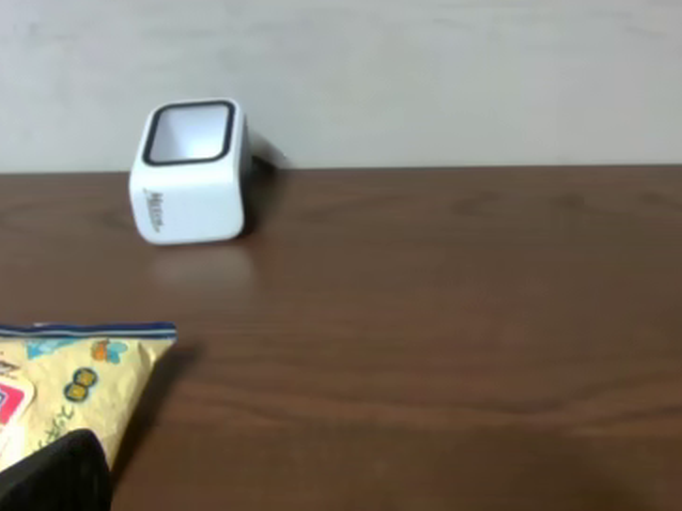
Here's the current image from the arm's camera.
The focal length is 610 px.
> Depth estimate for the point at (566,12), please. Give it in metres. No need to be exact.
Around 0.50 m.
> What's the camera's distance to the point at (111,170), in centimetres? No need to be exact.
Roughly 67 cm from the viewpoint.
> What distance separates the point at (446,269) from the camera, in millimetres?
443 mm.
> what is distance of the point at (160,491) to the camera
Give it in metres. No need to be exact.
It's roughly 0.31 m from the lens.
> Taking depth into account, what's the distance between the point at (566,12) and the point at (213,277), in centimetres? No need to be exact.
Looks like 37 cm.
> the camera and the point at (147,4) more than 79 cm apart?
No
